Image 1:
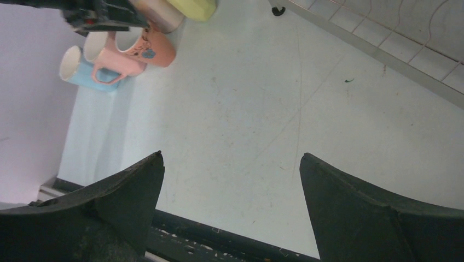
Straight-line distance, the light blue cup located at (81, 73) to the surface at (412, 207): 60.2 cm.
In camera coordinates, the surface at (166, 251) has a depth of 43.4 cm.
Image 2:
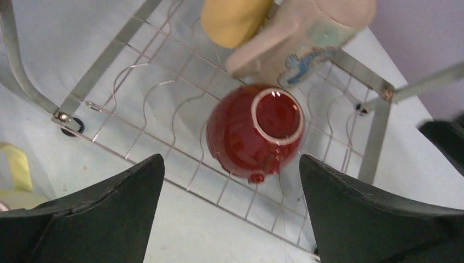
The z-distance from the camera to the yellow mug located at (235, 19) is 27.4 cm.
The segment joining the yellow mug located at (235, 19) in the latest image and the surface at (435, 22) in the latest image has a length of 43.6 cm.
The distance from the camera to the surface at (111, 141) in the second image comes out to 29.6 cm.
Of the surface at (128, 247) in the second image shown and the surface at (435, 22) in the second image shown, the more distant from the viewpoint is the surface at (435, 22) in the second image shown.
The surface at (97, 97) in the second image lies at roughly 30.3 cm from the camera.
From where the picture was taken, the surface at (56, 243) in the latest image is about 6.0 cm away.
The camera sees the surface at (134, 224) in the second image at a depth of 10.5 cm.
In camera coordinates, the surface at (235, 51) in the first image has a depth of 44.6 cm.
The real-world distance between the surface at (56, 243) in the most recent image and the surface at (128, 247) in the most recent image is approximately 4.4 cm.
